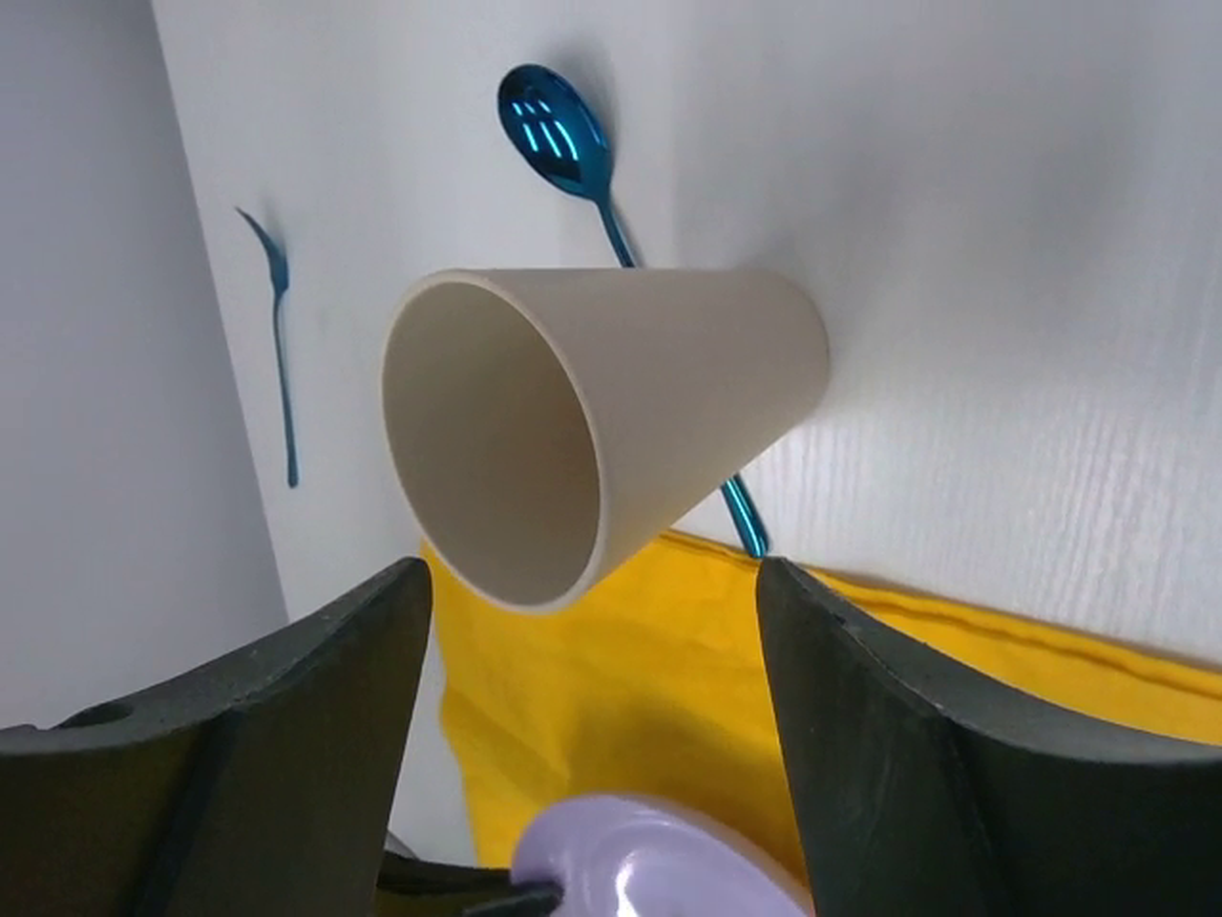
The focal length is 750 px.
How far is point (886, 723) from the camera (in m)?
0.08
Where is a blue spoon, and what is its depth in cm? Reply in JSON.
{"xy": [548, 123], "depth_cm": 27.0}
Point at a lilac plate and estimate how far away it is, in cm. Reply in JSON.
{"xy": [625, 854], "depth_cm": 40.3}
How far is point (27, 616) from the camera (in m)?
0.59
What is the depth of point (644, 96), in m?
0.27
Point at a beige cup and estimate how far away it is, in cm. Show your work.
Location: (499, 411)
Edge pixels: (388, 441), (774, 441)
Size in the image = 774 − 388 = 386 px
Real size ≈ 11.3 cm
Distance = focal length × real size / size in the image = 750 × 11.3 / 386 = 22.0 cm
